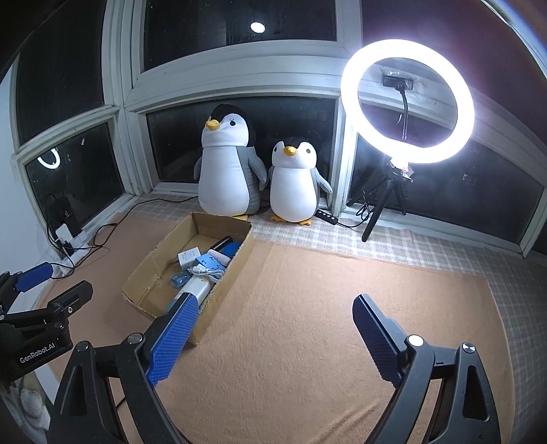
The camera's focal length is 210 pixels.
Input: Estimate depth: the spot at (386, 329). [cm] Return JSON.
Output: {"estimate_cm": 7}
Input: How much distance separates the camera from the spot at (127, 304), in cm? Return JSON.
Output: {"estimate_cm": 34}
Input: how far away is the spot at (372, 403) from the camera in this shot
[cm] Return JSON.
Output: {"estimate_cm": 21}
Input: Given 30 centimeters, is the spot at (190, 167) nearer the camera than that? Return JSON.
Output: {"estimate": false}
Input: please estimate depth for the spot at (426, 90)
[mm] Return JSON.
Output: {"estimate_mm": 285}
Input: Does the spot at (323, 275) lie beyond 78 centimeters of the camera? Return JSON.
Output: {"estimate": false}
